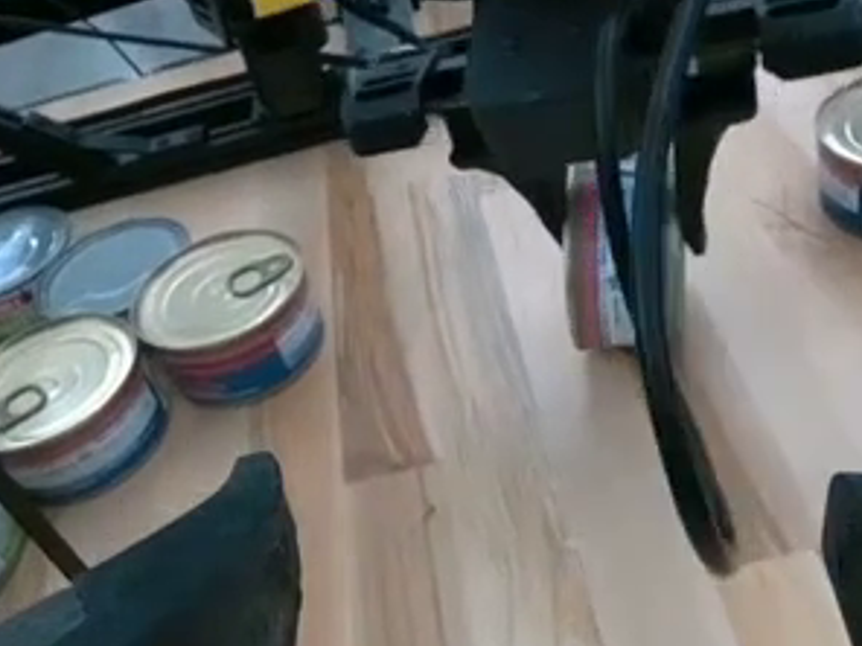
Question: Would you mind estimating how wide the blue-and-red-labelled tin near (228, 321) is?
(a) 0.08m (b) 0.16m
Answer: a

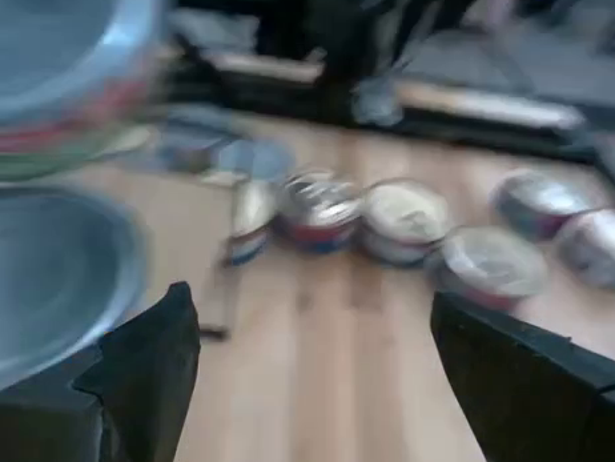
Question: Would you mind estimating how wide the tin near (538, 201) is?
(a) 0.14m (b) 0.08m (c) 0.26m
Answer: b

